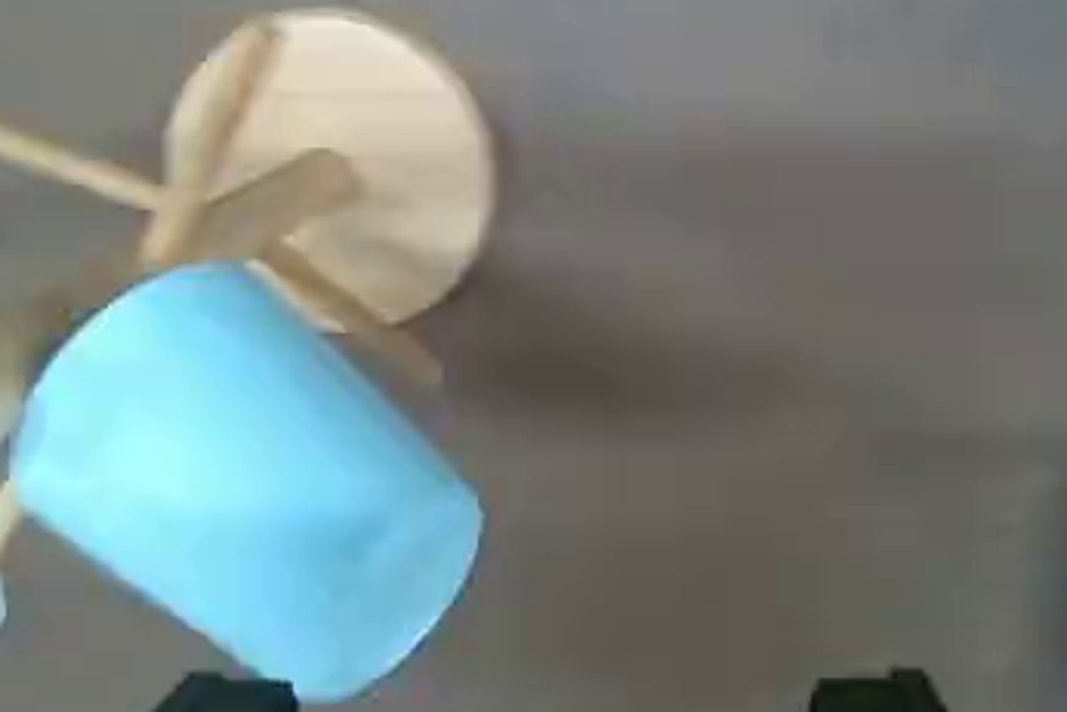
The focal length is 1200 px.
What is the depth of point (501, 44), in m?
0.542
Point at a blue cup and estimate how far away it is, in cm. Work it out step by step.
Position in the image: (205, 445)
Endpoints: (77, 331), (411, 646)
Size in the image = sqrt((411 - 77)^2 + (646 - 331)^2) = 459 px
Real size: about 10.0 cm
Distance = focal length * real size / size in the image = 1200 * 10.0 / 459 = 26.1 cm
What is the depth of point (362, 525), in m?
0.254
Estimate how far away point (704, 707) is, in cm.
64.0
